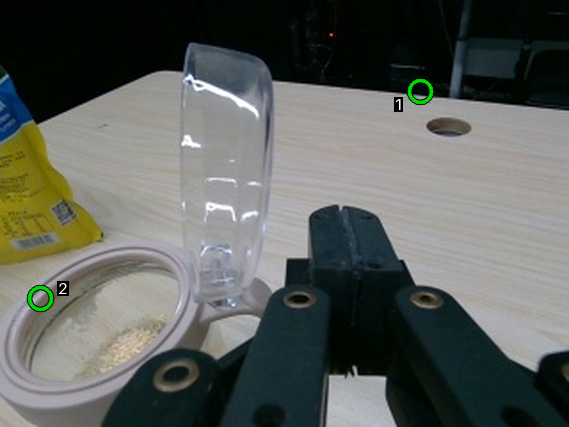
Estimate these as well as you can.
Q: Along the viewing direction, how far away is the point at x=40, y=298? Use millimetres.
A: 166 mm.
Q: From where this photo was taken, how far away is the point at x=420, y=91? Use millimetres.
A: 1822 mm.
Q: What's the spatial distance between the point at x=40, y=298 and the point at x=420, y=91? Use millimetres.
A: 1924 mm.
